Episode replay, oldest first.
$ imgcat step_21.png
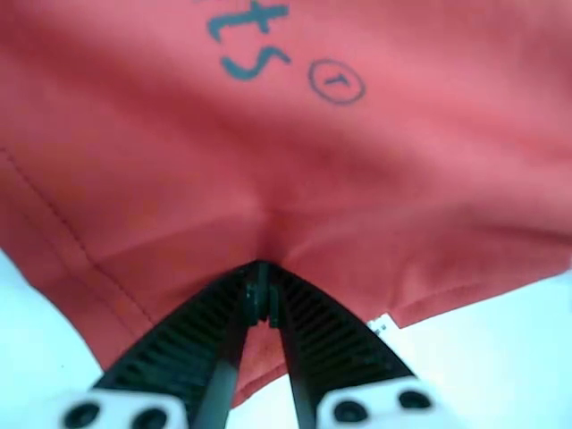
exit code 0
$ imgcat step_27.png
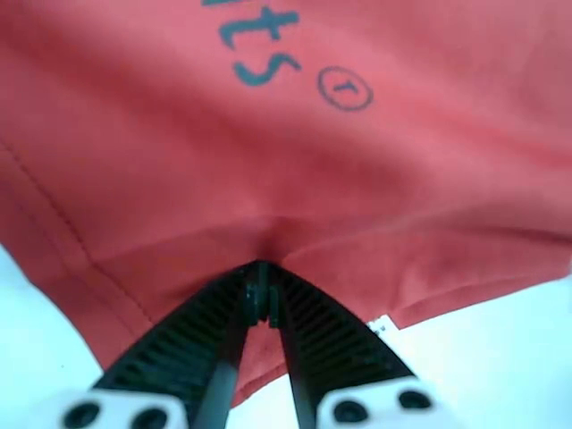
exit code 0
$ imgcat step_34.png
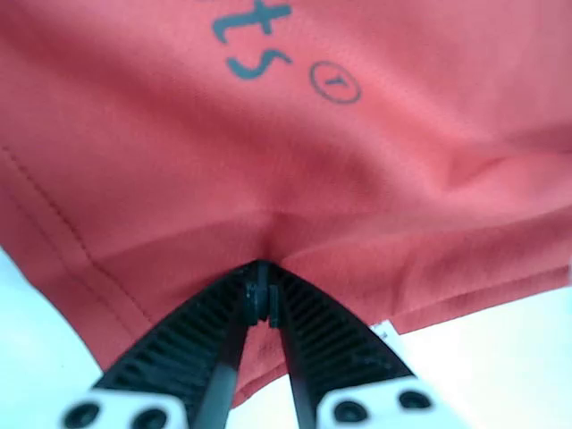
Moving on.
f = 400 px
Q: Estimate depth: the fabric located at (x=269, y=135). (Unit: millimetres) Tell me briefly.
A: Somewhere near 117 millimetres.
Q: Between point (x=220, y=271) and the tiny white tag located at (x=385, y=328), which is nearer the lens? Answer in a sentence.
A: The closer one is point (x=220, y=271).
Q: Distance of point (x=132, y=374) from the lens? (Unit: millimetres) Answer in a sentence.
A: It's 84 millimetres away.
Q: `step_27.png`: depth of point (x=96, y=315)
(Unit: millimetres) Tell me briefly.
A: 122 millimetres, roughly.
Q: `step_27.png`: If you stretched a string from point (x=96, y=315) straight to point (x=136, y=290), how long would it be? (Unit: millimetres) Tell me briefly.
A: Best guess: 14 millimetres.
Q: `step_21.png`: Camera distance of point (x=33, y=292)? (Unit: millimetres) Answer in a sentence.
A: Its depth is about 116 millimetres.
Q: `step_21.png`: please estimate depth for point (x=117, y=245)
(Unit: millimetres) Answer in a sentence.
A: I'd say 120 millimetres.
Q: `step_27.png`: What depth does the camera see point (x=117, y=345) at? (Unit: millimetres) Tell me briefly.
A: Looks like 128 millimetres.
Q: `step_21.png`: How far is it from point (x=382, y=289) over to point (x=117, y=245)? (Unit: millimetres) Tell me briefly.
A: Somewhere around 97 millimetres.
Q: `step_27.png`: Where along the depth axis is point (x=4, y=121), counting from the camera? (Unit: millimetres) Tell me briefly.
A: Approximately 98 millimetres.
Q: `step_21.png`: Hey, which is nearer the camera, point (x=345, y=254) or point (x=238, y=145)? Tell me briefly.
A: Point (x=238, y=145).
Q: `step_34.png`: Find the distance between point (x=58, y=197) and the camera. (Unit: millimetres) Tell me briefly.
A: Roughly 110 millimetres from the viewpoint.
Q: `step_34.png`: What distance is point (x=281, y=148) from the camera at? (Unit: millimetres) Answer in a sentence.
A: That's 120 millimetres.
